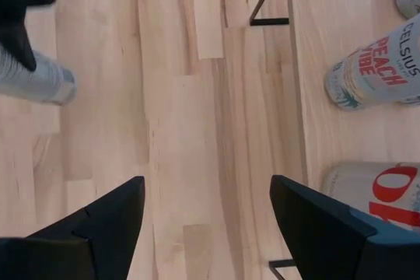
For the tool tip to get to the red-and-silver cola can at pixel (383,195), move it 13 centimeters right, 5 centimeters down and 6 centimeters forward.
